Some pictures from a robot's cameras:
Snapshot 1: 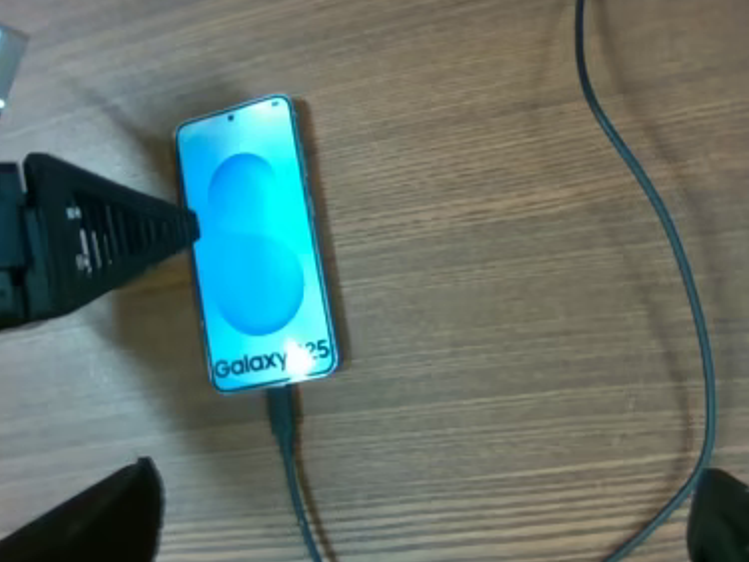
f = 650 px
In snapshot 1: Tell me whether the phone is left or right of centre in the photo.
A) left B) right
A
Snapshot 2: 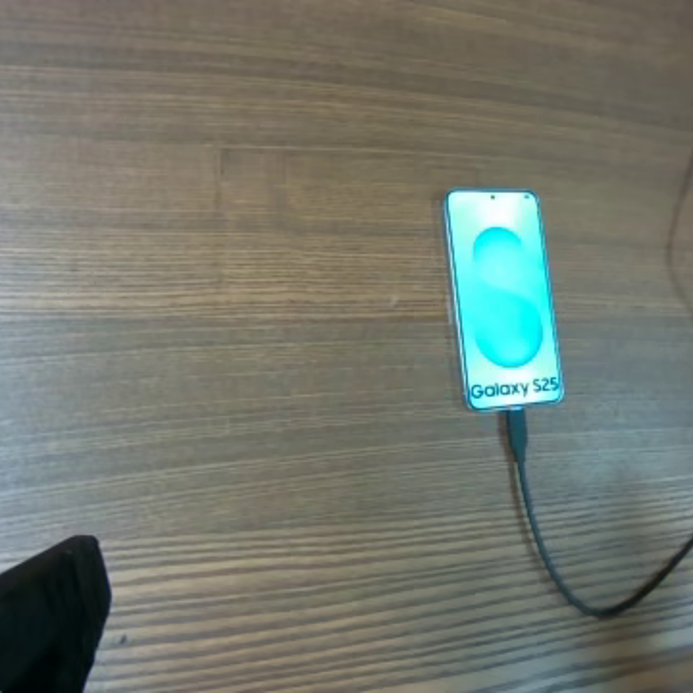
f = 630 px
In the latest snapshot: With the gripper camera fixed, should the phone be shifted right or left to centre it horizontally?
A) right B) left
B
